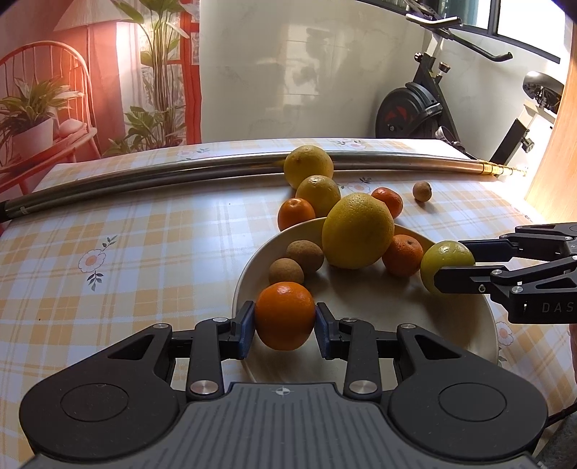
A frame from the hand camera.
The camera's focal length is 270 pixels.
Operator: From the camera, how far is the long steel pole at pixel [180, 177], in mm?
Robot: 304 mm.
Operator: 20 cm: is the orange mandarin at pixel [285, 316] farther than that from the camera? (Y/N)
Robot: N.
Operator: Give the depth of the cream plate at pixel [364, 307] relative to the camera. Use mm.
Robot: 195 mm.
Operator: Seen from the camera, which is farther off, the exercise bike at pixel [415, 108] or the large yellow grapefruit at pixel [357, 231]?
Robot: The exercise bike.
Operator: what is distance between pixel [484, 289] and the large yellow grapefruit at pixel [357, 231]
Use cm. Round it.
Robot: 10 cm.
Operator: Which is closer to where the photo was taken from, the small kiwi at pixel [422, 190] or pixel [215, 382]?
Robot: Pixel [215, 382].
